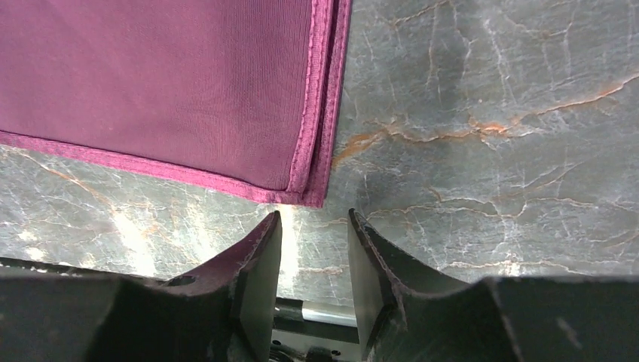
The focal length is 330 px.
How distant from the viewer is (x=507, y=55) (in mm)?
108

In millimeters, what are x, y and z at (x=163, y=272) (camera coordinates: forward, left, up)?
(217, 103, -60)

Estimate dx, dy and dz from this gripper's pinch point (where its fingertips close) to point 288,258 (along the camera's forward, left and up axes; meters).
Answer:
(0.034, 0.015, -0.026)

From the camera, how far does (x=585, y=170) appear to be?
12.3 cm

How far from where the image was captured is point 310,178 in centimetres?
14.9

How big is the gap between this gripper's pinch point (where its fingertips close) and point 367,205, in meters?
0.026

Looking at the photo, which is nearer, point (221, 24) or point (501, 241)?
point (221, 24)

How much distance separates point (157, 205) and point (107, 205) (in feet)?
0.117

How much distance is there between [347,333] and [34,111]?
21.2 cm

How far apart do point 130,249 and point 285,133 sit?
0.144 m

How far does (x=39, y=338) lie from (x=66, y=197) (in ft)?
0.682

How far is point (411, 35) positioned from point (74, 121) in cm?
16.2

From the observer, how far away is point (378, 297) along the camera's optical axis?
2.89 inches

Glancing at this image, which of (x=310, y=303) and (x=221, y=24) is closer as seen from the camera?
(x=221, y=24)

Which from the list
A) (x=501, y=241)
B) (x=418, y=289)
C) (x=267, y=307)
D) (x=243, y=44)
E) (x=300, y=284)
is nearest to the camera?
(x=418, y=289)

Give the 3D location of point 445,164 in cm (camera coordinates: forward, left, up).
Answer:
(13.4, -5.3, 0.7)

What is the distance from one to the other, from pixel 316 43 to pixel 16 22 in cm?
12.9

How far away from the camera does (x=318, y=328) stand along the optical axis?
0.210 m

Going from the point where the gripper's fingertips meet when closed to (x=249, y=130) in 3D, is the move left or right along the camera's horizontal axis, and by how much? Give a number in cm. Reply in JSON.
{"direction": "left", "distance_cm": 2.8}

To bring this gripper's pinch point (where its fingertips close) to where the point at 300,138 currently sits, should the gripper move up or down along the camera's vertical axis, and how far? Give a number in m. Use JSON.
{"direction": "up", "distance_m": 0.035}

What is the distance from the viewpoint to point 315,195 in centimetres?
15.4

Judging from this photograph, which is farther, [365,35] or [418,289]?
[365,35]

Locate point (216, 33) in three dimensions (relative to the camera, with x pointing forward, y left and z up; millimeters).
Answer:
(122, 38, 56)

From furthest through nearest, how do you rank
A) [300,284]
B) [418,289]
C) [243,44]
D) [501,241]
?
[300,284] → [501,241] → [243,44] → [418,289]

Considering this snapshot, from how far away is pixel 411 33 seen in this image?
0.110 metres

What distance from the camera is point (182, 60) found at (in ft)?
0.430

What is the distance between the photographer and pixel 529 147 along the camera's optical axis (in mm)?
123
